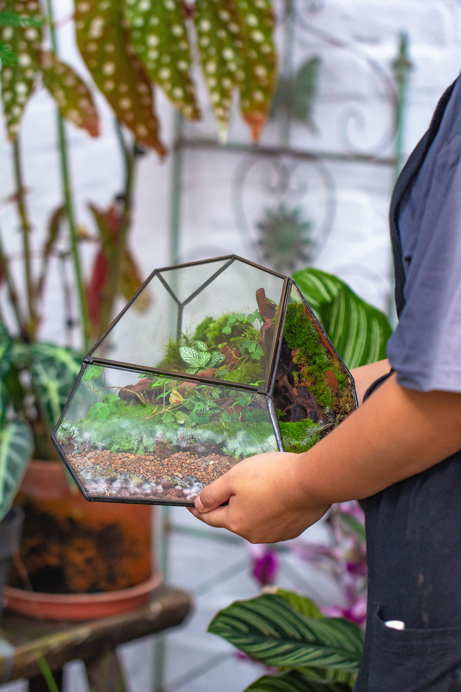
- Checking: how far is the terracotta pot located at x=79, y=603 from my camera right now?
[1] 77 cm
[2] 126 cm
- [2]
- How far into the scene is the geometric glass terrarium, counting from the camera?
[1] 149 cm
[2] 15 cm
[3] 69 cm
[4] 32 cm
- [3]
- Need depth of the driftwood piece located at x=267, y=321 from the camera.
[1] 115 cm
[2] 69 cm
[3] 193 cm
- [2]
- Sanity check: how long is the geometric glass terrarium really?
[1] 11 cm
[2] 23 cm
[3] 89 cm
[4] 45 cm
- [2]
- how far is it the geometric glass terrarium located at x=200, y=384 to the terracotta pot located at x=79, y=603
[1] 48 cm
[2] 34 cm
[3] 69 cm
- [3]
